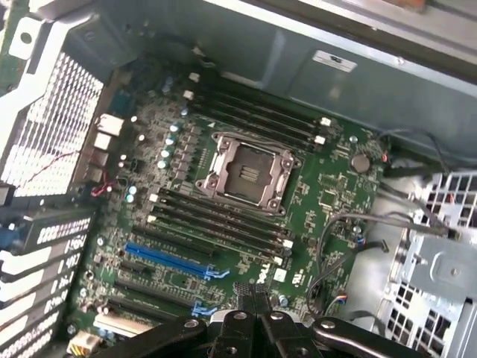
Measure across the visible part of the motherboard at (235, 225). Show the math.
Physical size ≈ 24.7 cm
Edge pixels: (95, 195), (316, 243)
Apparent size = √((316 − 95)² + (243 − 195)²) = 226 px
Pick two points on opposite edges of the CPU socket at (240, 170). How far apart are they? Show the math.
Physical size ≈ 8.4 cm
Edge pixels: (212, 163), (286, 182)
Apparent size = √((286 − 212)² + (182 − 163)²) = 76 px
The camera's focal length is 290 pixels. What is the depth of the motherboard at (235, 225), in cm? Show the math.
Depth = focal length × physical size ÷ apparent size = 290 × 24.7 ÷ 226 = 31.7 cm
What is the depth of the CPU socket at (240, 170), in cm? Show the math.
Depth = focal length × physical size ÷ apparent size = 290 × 8.4 ÷ 76 = 32.1 cm
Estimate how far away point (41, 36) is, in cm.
18.8
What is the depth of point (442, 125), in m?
0.263
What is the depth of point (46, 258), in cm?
24.8
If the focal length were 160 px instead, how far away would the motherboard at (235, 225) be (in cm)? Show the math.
Depth = focal length × physical size ÷ apparent size = 160 × 24.7 ÷ 226 = 17.5 cm
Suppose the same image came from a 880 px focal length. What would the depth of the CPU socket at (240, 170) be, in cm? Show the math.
Depth = focal length × physical size ÷ apparent size = 880 × 8.4 ÷ 76 = 97.3 cm
